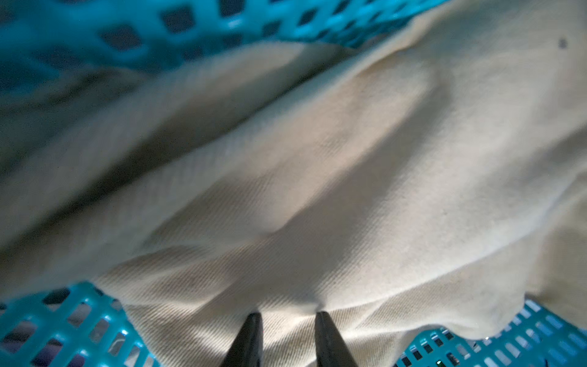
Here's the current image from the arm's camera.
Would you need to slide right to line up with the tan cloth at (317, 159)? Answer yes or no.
yes
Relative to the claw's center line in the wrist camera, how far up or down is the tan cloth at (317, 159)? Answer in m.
up 0.060
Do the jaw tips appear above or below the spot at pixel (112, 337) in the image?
above
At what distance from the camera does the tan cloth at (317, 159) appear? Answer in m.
0.083
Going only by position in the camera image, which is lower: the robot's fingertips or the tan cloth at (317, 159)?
the robot's fingertips
